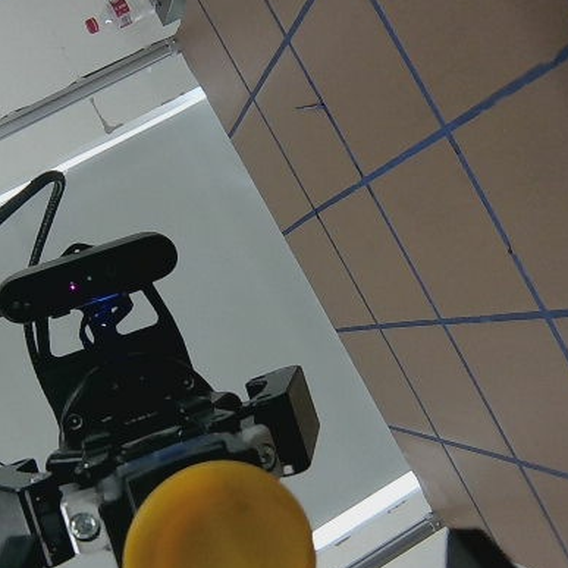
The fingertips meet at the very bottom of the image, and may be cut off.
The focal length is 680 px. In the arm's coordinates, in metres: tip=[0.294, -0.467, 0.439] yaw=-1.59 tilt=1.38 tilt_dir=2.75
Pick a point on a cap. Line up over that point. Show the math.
Cap: at (219, 555)
Spot straight below the gripper: right of the picture
Gap right in the picture ≈ -0.002 m
Gap up in the picture ≈ -0.009 m
Picture right, in the arm's axes = (cos(yaw), sin(yaw)) = (cos(-1.59), sin(-1.59)) = (-0.019, -1.000)
Picture up, in the arm's axes = (-sin(yaw), cos(yaw)) = (1.000, -0.019)
Move = gap right · picture right + gap up · picture up = -0.002 · (-0.019, -1.000) + (-0.009) · (1.000, -0.019) = (-0.009, 0.002) m
Goal = tip + move = (0.294, -0.467) + (-0.009, 0.002) = (0.285, -0.465) m
Length of the move = √((-0.009)² + 0.002²) = 0.009 m
Already lined up (within 0.02 m)? 0.009 < 0.02, so yes
